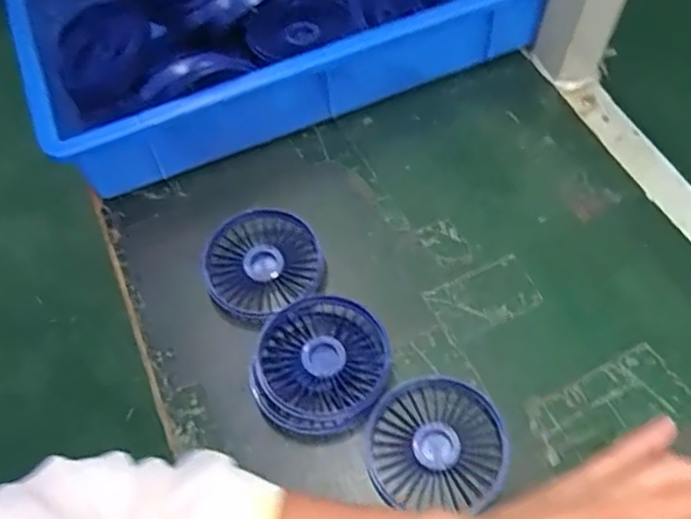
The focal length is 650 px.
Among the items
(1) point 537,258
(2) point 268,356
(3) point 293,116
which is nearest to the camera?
(2) point 268,356

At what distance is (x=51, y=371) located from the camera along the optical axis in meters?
1.258

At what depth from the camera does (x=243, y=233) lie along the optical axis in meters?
0.499

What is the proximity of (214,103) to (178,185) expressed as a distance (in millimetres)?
88

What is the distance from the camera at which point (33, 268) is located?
1301mm

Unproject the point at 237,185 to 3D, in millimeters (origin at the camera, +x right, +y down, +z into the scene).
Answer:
(-87, -60, 521)

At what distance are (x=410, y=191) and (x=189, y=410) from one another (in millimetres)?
237

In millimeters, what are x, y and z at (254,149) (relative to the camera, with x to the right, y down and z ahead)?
(-76, -92, 543)

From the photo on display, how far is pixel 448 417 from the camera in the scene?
414 millimetres

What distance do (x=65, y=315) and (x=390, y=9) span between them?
3.245 feet

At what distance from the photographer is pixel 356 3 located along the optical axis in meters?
0.515

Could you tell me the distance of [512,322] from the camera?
17.93 inches

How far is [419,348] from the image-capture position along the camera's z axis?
450 mm

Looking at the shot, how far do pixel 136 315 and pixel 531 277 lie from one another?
0.949 feet

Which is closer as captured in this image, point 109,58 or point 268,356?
point 268,356

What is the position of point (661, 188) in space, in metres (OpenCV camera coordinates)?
(0.245, -0.055, 0.501)

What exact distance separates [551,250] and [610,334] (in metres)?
0.074

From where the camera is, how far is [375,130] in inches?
21.75

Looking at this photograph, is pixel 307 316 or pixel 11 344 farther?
pixel 11 344

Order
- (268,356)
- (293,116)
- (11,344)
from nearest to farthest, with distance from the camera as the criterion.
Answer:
(268,356) → (293,116) → (11,344)

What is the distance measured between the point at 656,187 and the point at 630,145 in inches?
1.87

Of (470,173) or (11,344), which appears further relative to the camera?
(11,344)

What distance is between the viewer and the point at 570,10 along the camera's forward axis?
0.510 meters
